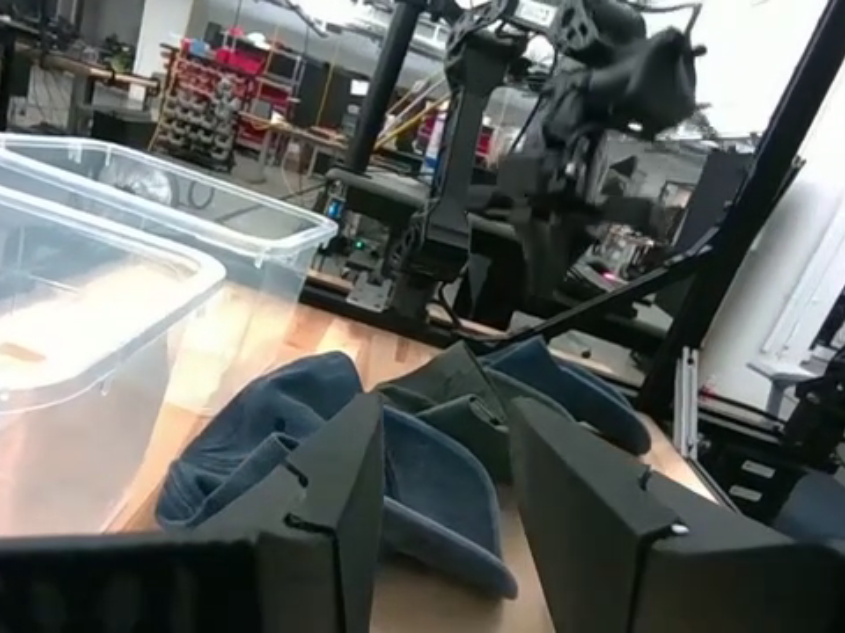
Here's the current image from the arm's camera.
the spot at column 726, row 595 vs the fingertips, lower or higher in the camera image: lower
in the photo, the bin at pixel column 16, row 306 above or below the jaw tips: above
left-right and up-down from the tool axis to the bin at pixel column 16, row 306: 0.27 meters to the left, 0.07 meters down
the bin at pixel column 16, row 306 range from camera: 0.38 meters
